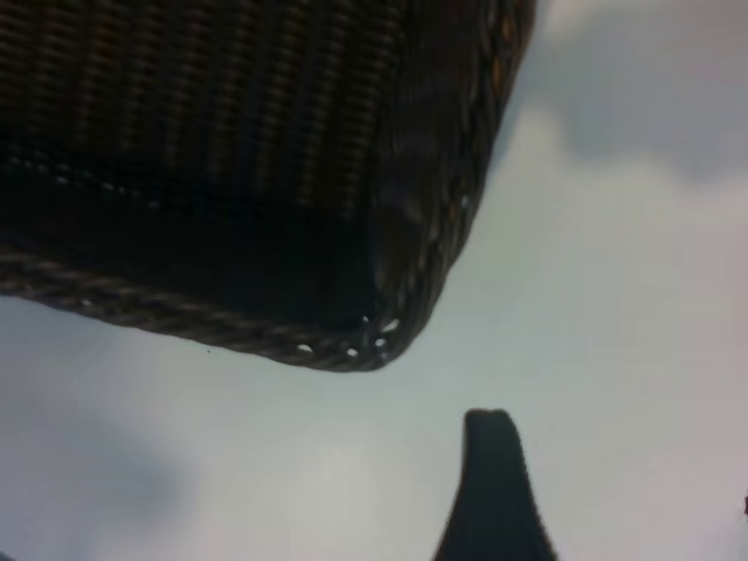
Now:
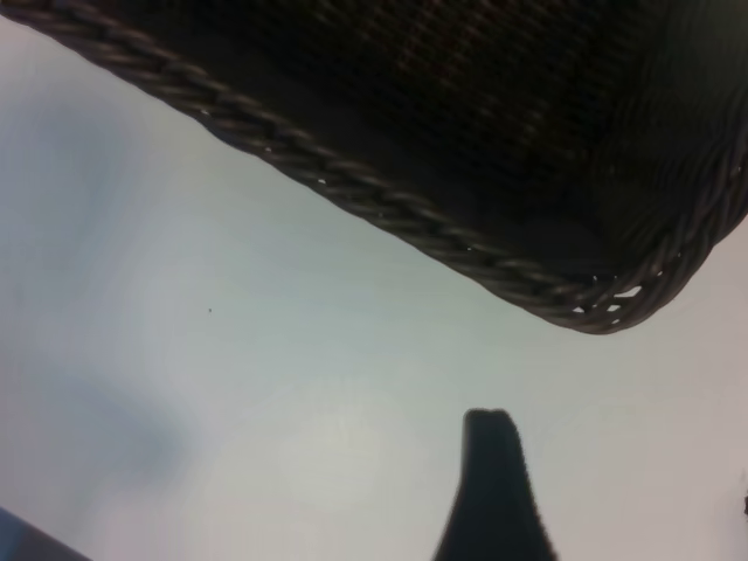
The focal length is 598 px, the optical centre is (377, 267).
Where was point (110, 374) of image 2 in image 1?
[107, 410]
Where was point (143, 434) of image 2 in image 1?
[139, 470]
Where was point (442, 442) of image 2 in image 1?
[440, 478]
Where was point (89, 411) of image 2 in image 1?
[86, 448]
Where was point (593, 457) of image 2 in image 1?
[591, 493]
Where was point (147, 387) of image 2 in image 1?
[145, 423]
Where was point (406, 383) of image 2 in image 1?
[403, 419]
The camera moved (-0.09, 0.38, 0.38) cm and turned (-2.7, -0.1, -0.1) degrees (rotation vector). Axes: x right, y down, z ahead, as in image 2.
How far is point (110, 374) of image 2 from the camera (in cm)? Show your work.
In image 1: (107, 410)
Lens distortion: small
Without the rotation = (107, 410) rotated by (2.7, 0.1, 0.1) degrees = (111, 380)
Disparity in y = 380 - 374 = 6 px, too small to triangulate
Estimated depth ≈ 33.6 cm
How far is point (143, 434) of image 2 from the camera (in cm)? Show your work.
In image 1: (139, 470)
Lens distortion: small
Without the rotation = (139, 470) rotated by (2.7, 0.1, 0.1) degrees = (143, 439)
Disparity in y = 439 - 434 = 5 px, too small to triangulate
Estimated depth ≈ 33.6 cm
